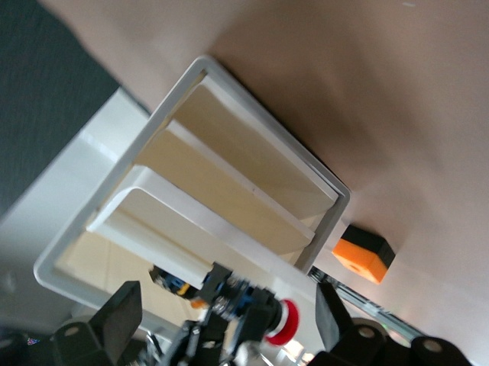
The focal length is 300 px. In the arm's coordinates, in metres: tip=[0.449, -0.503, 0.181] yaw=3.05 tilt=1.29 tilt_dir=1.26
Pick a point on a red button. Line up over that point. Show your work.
Red button: at (291, 323)
Going straight down, the gripper lands at: (387, 61)
Error right in the image ≈ 0.060 m, after correcting for the viewing angle (in raw pixels, the point is left of the landing spot)
Error up in the image ≈ -0.120 m
Image right, in the arm's axes = (cos(yaw), sin(yaw)) = (cos(3.05), sin(3.05)) = (-0.996, 0.091)
Image up, in the arm's axes = (-sin(yaw), cos(yaw)) = (-0.091, -0.996)
Move = error right × image right + error up × image up = 0.060 × (-0.996, 0.091) + (-0.120) × (-0.091, -0.996) = (-0.049, 0.125) m
Target = tip + move = (0.449, -0.503) + (-0.049, 0.125) = (0.400, -0.378) m
Distance to move = √((-0.049)² + 0.125²) = 0.134 m
Lined up before moving (within 0.02 m)? 0.134 ≥ 0.02, so no
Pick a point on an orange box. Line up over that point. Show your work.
Orange box: at (363, 256)
Going straight down, the gripper lands at: (387, 61)
Error right in the image ≈ 0.154 m, after correcting for the viewing angle (in raw pixels, the point is left of the landing spot)
Error up in the image ≈ -0.361 m
Image right, in the arm's axes = (cos(yaw), sin(yaw)) = (cos(3.05), sin(3.05)) = (-0.996, 0.091)
Image up, in the arm's axes = (-sin(yaw), cos(yaw)) = (-0.091, -0.996)
Move = error right × image right + error up × image up = 0.154 × (-0.996, 0.091) + (-0.361) × (-0.091, -0.996) = (-0.121, 0.374) m
Target = tip + move = (0.449, -0.503) + (-0.121, 0.374) = (0.328, -0.129) m
Distance to move = √((-0.121)² + 0.374²) = 0.393 m
Lined up before moving (within 0.02 m)? 0.393 ≥ 0.02, so no
